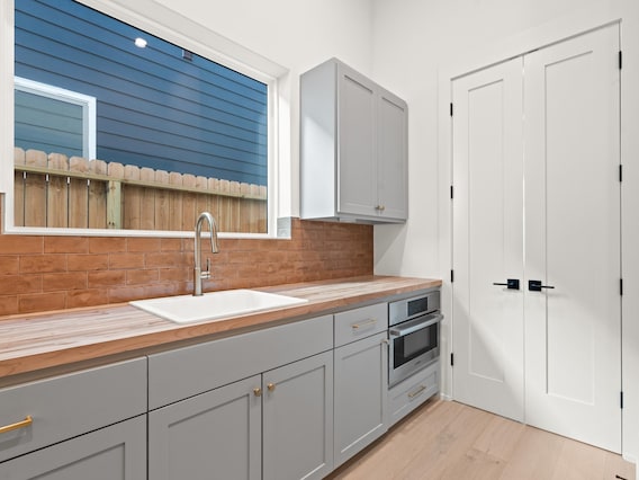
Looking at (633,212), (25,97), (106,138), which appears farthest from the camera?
(633,212)

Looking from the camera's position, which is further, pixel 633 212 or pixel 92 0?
pixel 633 212

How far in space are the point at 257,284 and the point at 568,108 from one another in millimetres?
2243

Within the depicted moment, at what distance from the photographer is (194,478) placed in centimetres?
114

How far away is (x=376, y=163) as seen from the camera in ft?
8.46

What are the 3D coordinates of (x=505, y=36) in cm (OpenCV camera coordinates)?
(130, -142, 244)

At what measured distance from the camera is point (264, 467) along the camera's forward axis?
1366 mm

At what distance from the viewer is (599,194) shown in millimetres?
2089

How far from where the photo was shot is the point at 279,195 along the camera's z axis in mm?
2456

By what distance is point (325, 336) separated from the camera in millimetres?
1659

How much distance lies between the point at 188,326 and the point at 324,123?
1651 millimetres

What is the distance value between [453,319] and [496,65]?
1863mm

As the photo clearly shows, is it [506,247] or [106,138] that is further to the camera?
[506,247]

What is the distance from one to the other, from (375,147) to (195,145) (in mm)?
1287

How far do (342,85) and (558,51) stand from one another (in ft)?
4.50

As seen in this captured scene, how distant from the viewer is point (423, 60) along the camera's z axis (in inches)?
111

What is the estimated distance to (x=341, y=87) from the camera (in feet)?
7.43

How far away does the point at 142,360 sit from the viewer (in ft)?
3.33

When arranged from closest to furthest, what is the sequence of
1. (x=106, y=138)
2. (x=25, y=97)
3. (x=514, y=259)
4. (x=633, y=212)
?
(x=25, y=97), (x=106, y=138), (x=633, y=212), (x=514, y=259)

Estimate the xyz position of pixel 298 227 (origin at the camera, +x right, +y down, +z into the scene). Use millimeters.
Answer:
(-156, -95, 2486)

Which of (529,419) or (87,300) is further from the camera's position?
(529,419)

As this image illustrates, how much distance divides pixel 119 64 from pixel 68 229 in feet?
2.96

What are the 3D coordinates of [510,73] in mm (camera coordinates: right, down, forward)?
(1310, -1144, 2406)
